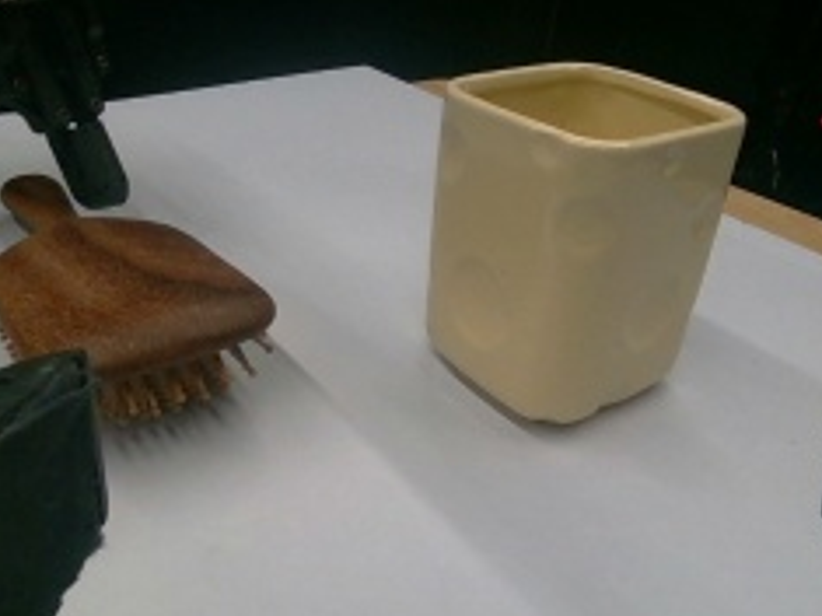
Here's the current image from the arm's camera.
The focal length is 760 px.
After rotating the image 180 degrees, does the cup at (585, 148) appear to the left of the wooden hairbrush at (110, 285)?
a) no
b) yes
b

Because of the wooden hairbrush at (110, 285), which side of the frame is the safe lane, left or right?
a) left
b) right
b

